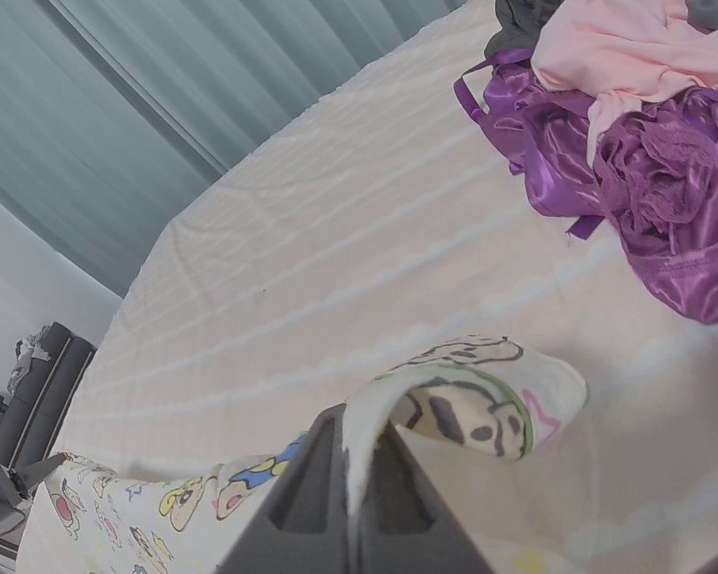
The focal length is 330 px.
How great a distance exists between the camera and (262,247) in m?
0.516

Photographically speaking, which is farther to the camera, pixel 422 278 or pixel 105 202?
pixel 105 202

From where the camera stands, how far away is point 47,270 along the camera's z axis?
5.634 ft

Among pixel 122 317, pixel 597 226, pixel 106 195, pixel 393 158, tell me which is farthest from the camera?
pixel 106 195

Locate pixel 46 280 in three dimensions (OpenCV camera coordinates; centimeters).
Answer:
(-217.4, 3.2, 170.5)

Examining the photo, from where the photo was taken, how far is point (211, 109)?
120.6 centimetres

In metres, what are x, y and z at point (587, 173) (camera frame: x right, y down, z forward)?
(0.165, -0.075, 0.196)

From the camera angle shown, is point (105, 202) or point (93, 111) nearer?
point (93, 111)

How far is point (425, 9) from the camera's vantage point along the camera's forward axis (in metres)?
0.945

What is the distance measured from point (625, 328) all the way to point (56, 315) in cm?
274.4

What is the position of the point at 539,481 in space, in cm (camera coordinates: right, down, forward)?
(9.3, 10.3, 14.7)

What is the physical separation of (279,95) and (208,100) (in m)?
0.324

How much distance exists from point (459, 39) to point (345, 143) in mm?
330

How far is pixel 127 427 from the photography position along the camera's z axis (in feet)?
1.482

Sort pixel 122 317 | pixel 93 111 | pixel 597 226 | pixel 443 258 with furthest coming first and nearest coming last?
pixel 93 111, pixel 122 317, pixel 443 258, pixel 597 226

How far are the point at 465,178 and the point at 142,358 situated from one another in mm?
658

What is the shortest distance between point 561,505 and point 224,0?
151.0cm

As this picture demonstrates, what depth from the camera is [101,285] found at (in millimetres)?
2063

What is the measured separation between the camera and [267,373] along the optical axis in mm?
326

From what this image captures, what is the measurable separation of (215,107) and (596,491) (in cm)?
157.2

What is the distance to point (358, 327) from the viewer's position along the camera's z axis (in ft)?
0.950

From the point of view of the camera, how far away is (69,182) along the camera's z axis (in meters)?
1.397

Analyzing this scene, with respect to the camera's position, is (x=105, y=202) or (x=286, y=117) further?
(x=105, y=202)
